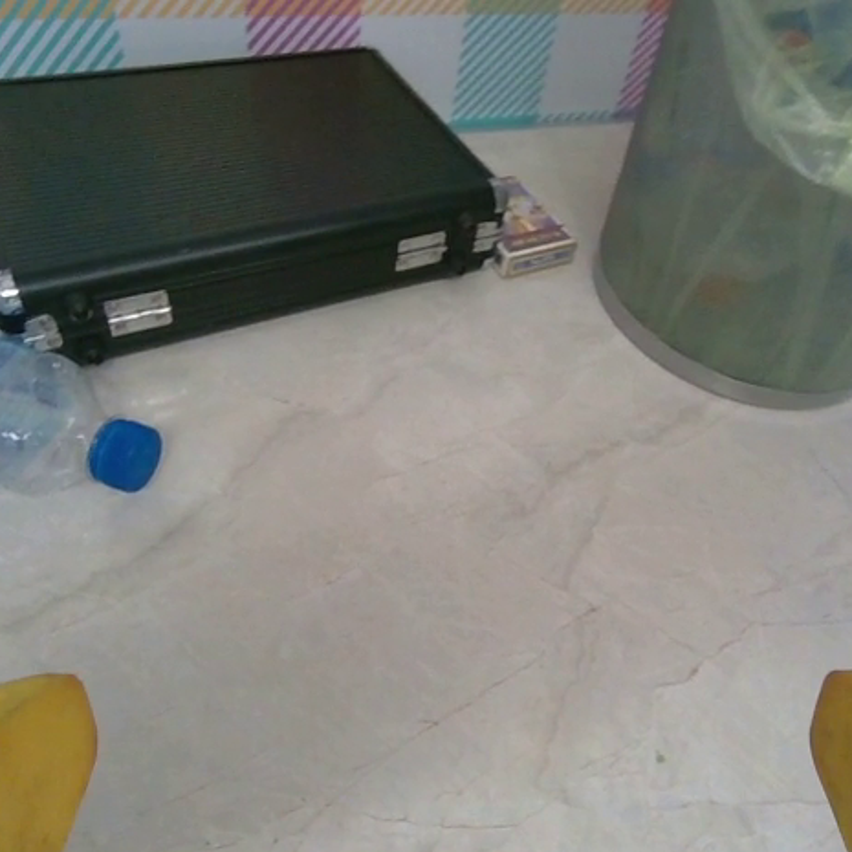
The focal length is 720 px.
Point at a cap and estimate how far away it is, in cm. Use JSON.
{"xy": [129, 447], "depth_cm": 32.1}
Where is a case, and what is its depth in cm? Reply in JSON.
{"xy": [152, 206], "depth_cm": 38.8}
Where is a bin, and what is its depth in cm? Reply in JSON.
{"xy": [832, 165], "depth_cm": 31.2}
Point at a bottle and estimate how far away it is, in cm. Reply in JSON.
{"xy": [6, 413], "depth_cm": 30.7}
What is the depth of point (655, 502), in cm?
39.5
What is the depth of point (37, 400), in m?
0.313
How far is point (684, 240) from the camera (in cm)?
40.3
